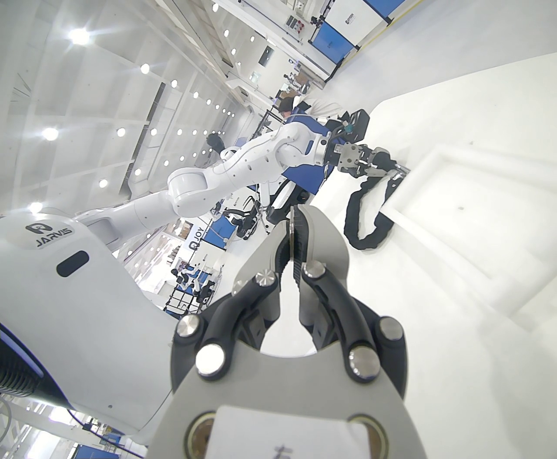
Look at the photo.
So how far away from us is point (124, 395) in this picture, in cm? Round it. 33 cm.
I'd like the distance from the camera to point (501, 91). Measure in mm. 341 mm.
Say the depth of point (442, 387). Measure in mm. 223 mm.
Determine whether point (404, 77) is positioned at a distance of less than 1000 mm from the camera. No.
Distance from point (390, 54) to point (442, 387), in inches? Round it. 152 in.
